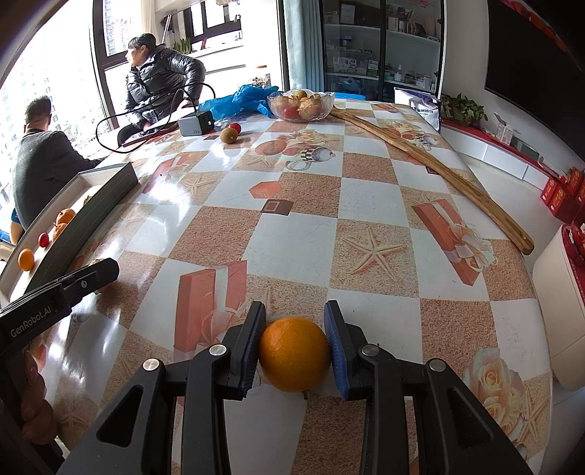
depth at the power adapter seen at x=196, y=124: 34 centimeters.
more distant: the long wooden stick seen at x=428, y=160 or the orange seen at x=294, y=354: The long wooden stick.
